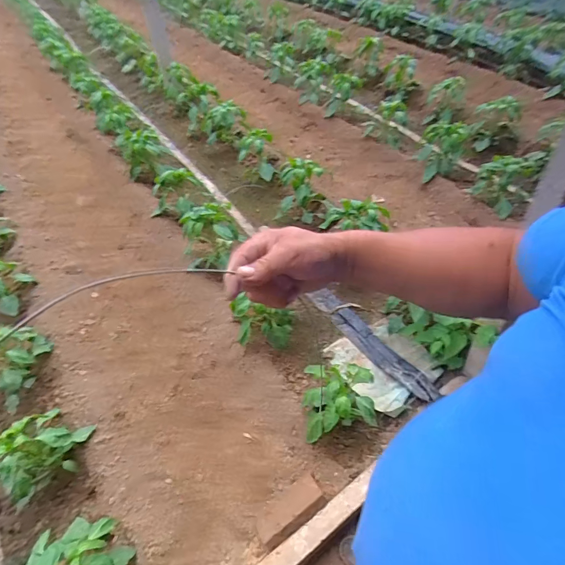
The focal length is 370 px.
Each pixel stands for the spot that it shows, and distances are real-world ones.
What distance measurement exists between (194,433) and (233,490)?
0.269 m

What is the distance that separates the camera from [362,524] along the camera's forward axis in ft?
1.433

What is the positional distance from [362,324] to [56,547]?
135.8cm

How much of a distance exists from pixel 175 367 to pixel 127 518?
55.9cm

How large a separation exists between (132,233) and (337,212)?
1142 millimetres

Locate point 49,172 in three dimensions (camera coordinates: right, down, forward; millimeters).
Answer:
(-1551, -729, 2448)

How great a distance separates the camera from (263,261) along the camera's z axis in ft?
1.326

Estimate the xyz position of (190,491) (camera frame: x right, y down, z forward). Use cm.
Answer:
(-32.5, 73.6, 132.5)

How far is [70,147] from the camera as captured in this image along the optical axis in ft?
7.890

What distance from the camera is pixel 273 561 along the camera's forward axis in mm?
1075

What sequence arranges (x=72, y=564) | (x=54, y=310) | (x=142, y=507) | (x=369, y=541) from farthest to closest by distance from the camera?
(x=54, y=310)
(x=142, y=507)
(x=72, y=564)
(x=369, y=541)

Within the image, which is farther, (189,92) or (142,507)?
(189,92)

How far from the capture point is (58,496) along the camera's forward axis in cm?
134.5

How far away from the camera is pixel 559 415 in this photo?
0.234m

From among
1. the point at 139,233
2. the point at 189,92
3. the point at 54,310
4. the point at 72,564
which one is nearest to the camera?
the point at 72,564

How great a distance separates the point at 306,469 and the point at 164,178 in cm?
156.0

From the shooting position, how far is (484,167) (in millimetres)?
2374

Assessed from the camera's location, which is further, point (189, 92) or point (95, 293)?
point (189, 92)

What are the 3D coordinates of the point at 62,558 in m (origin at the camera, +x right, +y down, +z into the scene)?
(-0.572, 0.715, 0.975)

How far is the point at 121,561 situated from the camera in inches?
44.21

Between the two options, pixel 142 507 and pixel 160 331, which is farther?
pixel 160 331

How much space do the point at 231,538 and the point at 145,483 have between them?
0.354m

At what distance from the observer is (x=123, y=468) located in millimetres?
1334
